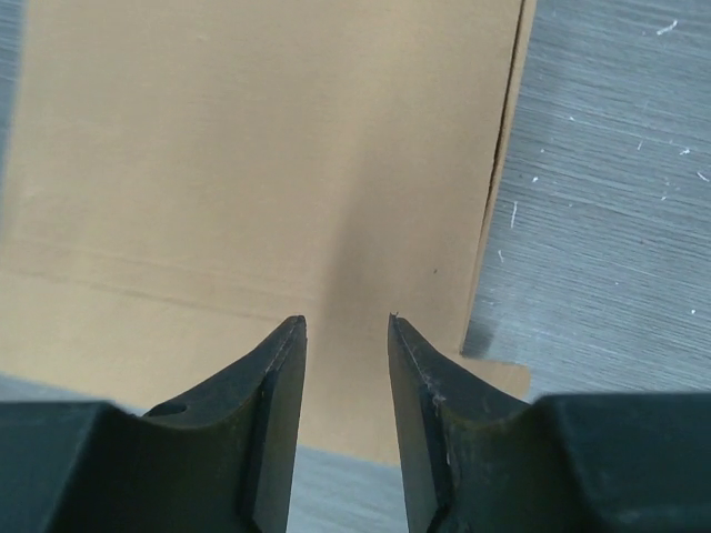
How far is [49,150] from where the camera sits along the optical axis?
0.738 feet

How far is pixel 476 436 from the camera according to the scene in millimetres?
44

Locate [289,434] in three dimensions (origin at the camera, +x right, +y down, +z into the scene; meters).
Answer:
(-0.015, 0.040, 0.107)

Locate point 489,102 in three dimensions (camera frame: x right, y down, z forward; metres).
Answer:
(0.066, -0.080, 0.206)

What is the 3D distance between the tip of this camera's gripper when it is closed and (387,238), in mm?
71

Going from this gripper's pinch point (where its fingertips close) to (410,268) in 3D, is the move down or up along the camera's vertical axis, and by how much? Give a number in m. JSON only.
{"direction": "up", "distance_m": 0.019}

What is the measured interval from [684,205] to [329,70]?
22.4 centimetres

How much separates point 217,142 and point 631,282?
0.254 m

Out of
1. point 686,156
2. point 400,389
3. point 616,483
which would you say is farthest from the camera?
point 686,156

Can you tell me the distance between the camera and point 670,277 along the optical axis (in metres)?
0.263

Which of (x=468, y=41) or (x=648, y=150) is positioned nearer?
(x=468, y=41)

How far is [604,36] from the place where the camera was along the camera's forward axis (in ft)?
0.842

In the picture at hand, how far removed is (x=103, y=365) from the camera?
0.733 ft

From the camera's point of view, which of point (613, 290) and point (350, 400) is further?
point (613, 290)

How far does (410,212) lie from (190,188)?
110mm

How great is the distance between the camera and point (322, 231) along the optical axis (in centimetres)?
21.1

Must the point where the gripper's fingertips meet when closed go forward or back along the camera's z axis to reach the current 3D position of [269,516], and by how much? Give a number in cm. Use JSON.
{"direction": "back", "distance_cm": 6.7}

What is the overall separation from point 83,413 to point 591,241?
0.289 m

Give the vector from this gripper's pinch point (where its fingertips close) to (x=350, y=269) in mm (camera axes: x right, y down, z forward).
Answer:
(3, -19, 60)

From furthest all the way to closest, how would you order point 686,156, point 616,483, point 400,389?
point 686,156 > point 400,389 > point 616,483

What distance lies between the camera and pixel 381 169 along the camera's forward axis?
0.687 feet

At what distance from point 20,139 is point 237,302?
0.146 meters

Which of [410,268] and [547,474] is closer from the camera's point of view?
[547,474]

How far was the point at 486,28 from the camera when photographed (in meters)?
0.209

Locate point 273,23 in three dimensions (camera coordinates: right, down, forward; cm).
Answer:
(-3.9, -12.6, 22.1)

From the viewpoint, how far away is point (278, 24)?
22.0 cm

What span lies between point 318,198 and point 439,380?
13.9 centimetres
